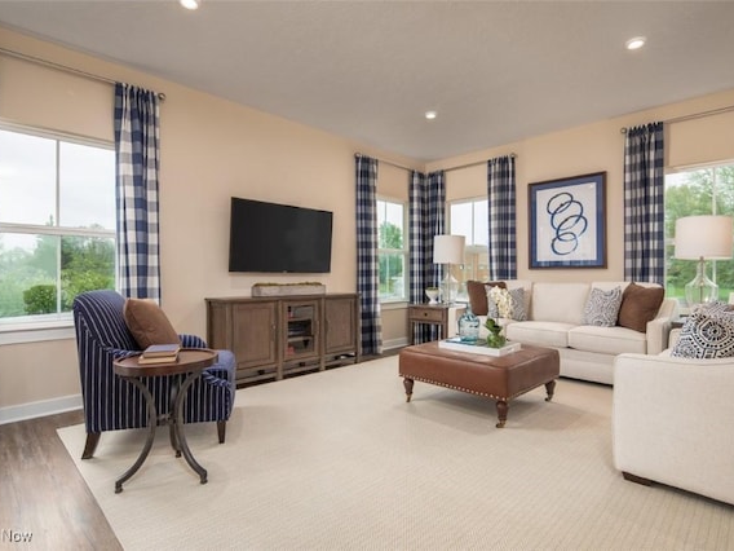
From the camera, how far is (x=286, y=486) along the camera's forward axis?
6.62 feet

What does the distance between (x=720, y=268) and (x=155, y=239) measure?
17.6 feet

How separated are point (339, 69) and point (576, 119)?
2.85m

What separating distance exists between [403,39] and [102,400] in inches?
122

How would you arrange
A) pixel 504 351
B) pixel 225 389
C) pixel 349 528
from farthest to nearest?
1. pixel 504 351
2. pixel 225 389
3. pixel 349 528

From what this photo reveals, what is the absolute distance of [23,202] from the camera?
313 centimetres

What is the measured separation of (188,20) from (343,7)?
42.6 inches

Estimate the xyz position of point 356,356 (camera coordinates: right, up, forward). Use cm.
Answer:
(-13, -98, 490)

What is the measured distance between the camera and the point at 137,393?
2343 millimetres

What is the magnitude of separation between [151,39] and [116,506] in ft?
10.1

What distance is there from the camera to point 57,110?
318cm

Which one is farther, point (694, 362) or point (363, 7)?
point (363, 7)

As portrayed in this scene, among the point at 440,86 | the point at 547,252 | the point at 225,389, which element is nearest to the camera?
the point at 225,389

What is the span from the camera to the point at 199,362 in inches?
84.1

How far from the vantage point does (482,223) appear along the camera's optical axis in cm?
586

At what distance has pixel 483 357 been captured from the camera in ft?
9.80

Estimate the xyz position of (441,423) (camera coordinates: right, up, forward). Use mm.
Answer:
(529, -1050, 2861)

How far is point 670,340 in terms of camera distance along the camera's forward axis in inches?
134

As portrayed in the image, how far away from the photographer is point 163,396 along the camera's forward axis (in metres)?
2.36

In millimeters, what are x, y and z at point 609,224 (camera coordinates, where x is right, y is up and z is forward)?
(2762, 581, 4560)

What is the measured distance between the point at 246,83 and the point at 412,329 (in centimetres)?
368

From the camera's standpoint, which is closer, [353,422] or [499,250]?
[353,422]
